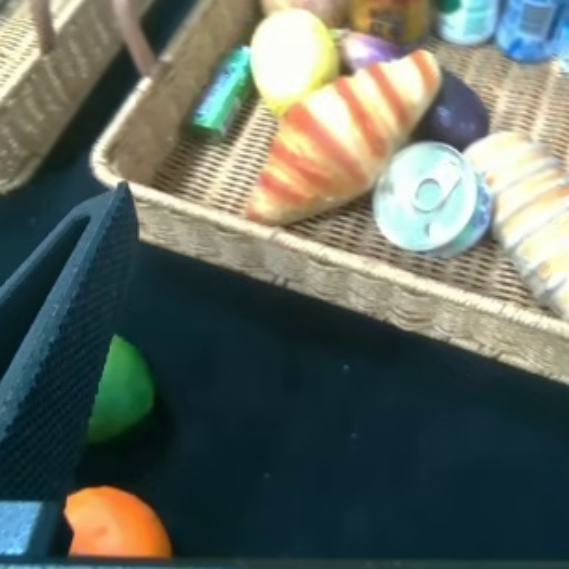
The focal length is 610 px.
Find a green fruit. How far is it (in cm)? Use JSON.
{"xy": [121, 408], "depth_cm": 32.7}
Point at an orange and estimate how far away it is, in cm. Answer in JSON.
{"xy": [118, 529], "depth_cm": 28.8}
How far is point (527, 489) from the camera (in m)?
0.33
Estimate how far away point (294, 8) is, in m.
0.47
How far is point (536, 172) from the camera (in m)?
0.37
